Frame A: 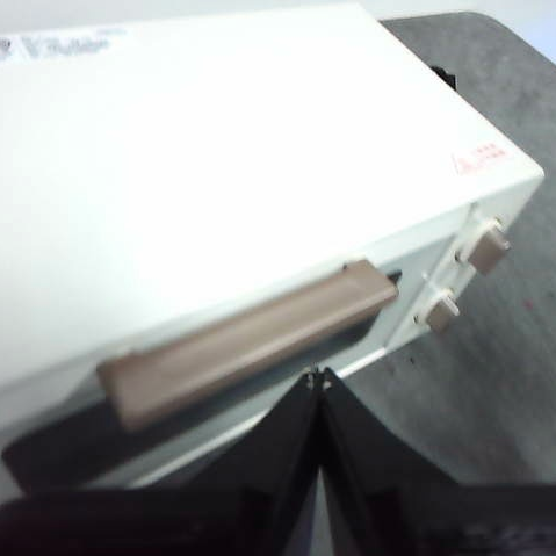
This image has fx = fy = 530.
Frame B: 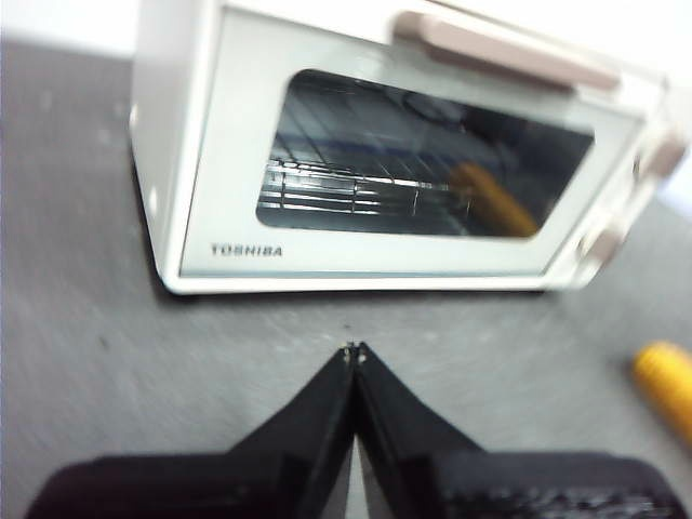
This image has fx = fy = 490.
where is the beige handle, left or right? right
